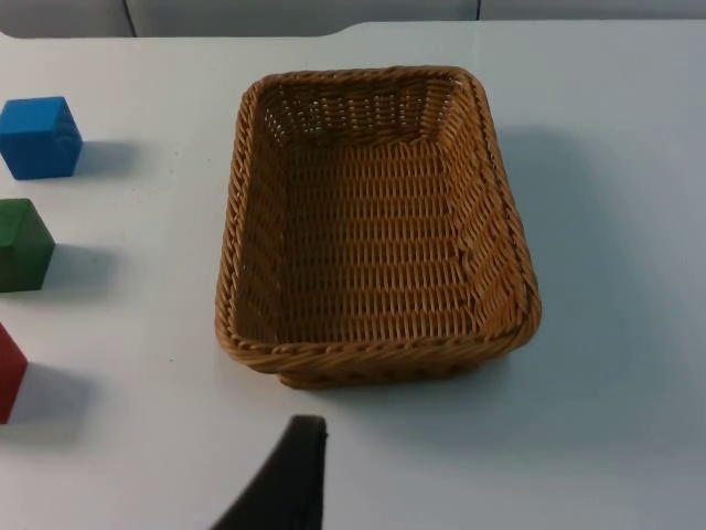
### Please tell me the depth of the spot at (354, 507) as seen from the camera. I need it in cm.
Approximately 39.8 cm.

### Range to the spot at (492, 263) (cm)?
Approximately 46.0 cm.

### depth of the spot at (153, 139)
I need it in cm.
Somewhere near 63.2 cm.

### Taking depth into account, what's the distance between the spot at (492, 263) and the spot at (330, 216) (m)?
Around 0.151 m.

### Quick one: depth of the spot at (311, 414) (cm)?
Its depth is about 43.7 cm.

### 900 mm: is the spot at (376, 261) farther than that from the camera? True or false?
False.

